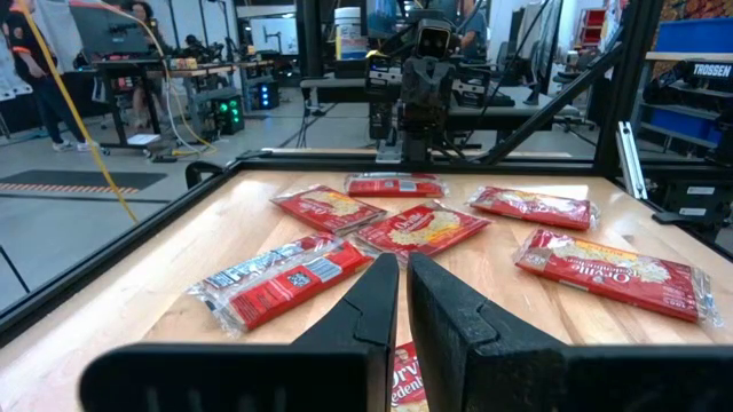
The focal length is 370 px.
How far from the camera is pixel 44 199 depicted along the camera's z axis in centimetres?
286.1

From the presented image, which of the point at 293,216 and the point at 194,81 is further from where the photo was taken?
the point at 194,81

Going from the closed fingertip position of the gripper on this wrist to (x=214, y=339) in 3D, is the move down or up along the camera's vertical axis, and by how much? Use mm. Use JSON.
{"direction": "down", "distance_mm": 94}

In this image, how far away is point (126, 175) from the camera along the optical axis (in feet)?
11.066

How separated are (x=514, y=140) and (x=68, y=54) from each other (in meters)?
5.059

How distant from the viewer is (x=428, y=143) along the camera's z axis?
738 millimetres

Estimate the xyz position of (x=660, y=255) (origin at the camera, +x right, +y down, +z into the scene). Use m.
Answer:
(0.347, 0.055, 0.438)

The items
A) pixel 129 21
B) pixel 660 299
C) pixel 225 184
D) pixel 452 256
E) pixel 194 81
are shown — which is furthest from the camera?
pixel 194 81

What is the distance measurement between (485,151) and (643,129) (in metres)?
3.167

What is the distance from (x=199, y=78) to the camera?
448.1cm

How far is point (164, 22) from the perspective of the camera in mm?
4342

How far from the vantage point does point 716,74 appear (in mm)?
728

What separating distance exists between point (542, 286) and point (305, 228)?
0.308m

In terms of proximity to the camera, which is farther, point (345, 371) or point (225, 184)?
point (225, 184)

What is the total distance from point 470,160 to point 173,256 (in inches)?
21.47

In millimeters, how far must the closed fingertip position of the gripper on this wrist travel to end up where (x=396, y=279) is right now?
22

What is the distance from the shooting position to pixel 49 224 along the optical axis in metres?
2.450

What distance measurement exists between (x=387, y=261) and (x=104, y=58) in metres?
4.557

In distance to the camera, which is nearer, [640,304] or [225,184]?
[640,304]

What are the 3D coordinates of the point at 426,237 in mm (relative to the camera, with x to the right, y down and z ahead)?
(71, 35, 464)

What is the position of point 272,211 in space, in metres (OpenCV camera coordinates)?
(-0.150, 0.002, 0.574)

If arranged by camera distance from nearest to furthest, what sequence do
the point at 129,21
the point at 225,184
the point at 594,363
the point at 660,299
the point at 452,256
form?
the point at 594,363, the point at 660,299, the point at 452,256, the point at 225,184, the point at 129,21

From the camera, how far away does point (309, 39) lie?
1083mm

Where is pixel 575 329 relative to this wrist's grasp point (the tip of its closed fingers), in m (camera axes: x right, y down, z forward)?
(0.173, 0.087, 0.218)

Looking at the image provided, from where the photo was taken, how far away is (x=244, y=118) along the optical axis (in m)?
5.181

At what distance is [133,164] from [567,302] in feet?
13.942

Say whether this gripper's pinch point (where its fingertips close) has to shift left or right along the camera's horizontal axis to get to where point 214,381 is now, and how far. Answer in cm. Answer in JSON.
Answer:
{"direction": "left", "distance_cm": 2.5}
